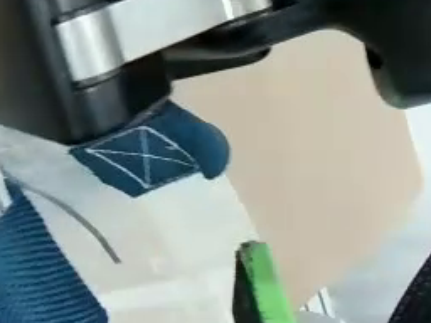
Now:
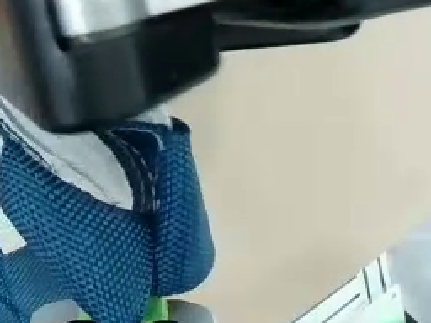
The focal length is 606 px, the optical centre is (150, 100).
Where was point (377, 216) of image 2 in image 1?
[324, 254]
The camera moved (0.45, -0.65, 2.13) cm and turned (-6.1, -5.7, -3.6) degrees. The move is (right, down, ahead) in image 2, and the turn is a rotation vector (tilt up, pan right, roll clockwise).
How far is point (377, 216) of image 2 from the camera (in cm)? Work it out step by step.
In image 1: (324, 254)
Lens distortion: too large to triangulate
Depth ≈ 57.0 cm
